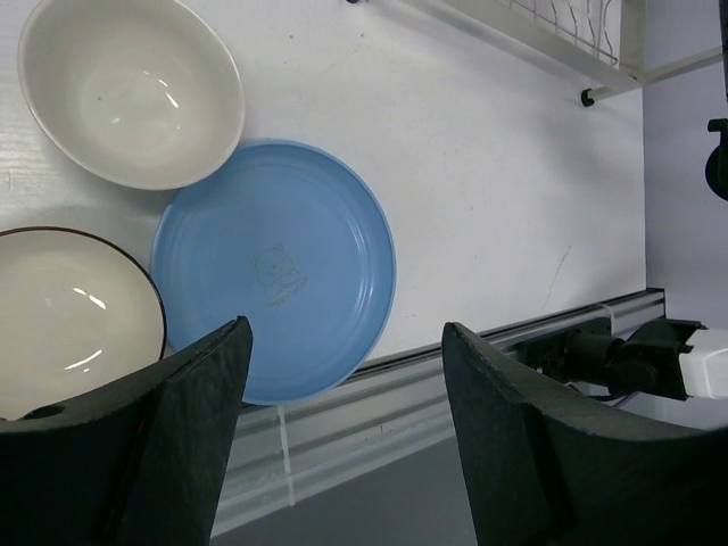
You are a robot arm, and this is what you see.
Question: In the approach direction, what's the distance between the fingertips and the cream bowl at (130, 82), in mm? Answer in a sentence.
Answer: Depth-wise, along the approach, the cream bowl at (130, 82) lies in front of the fingers by 208 mm.

Question: How far does the hand need to go straight ahead to be even with the plate at (279, 241), in mm? Answer in a sentence.
Answer: Moving straight along its axis, the tool tip reaches the level of the plate at (279, 241) after 167 mm.

Question: The cream bowl at (130, 82) is to the right of the end effector, true? Return a boolean.
Answer: false

Question: Is the plate at (279, 241) left or right of the robot hand? Answer in a sentence.
Answer: Horizontally, the plate at (279, 241) is offset from the gripper to the left.

